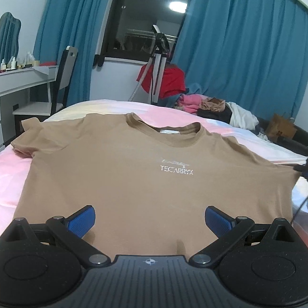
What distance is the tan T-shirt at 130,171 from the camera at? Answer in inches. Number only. 11.2
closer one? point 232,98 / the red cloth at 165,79 red cloth at 165,79
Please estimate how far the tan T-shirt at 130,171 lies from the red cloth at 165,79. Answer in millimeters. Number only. 1194
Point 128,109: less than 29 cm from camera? no
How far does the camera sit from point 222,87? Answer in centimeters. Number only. 160.5
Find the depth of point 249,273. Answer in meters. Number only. 0.045
